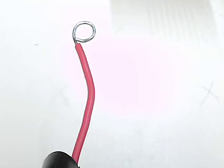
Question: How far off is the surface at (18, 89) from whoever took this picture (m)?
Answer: 0.252 metres

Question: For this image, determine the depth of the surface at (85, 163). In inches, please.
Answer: 9.1 inches

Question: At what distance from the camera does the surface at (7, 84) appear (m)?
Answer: 0.253 metres

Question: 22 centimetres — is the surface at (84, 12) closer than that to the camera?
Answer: no

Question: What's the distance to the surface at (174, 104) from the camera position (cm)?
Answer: 25.6 centimetres

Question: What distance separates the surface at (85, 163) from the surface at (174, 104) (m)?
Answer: 0.076 metres

